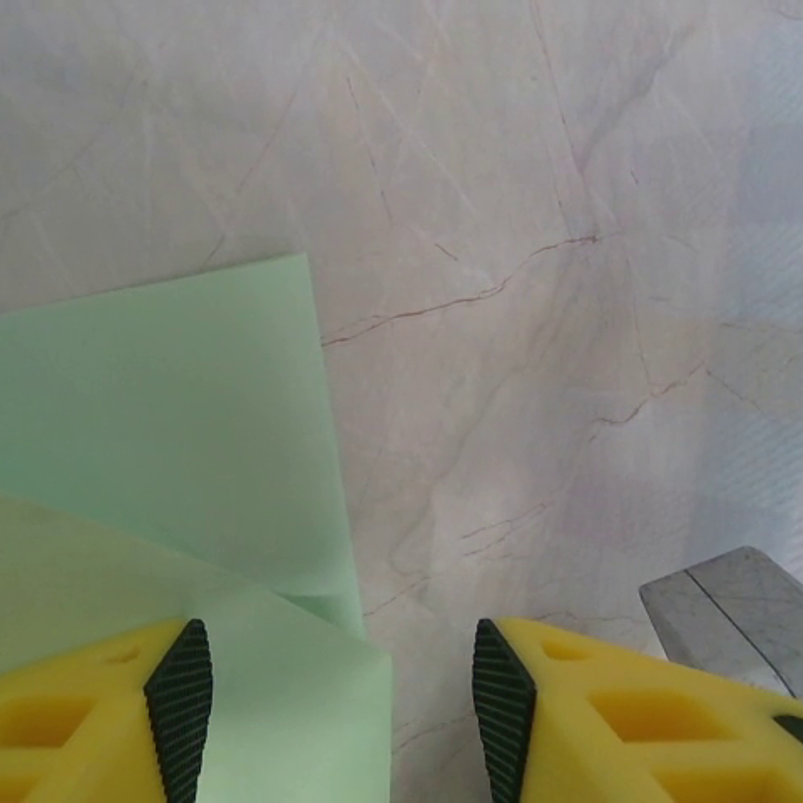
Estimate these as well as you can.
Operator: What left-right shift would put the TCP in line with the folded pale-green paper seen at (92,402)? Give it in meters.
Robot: 0.030 left
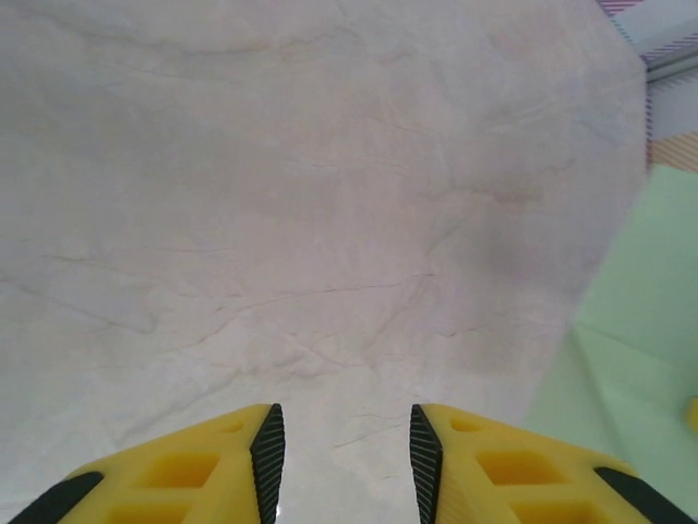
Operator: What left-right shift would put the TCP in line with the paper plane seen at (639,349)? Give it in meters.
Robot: 0.163 right
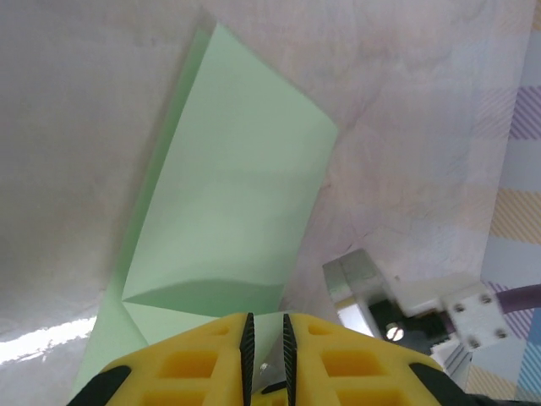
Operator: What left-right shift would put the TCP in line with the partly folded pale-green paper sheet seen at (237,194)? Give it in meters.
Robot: 0.013 left
